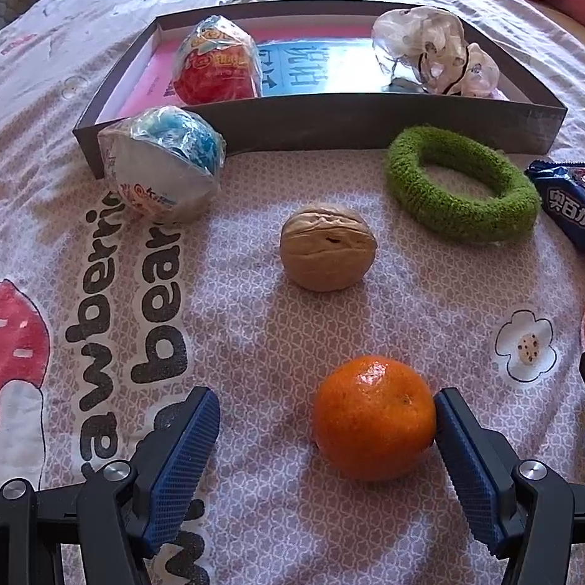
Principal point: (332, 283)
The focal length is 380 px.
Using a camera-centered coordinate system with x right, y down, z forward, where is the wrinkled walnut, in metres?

(-0.001, -0.013, 0.130)

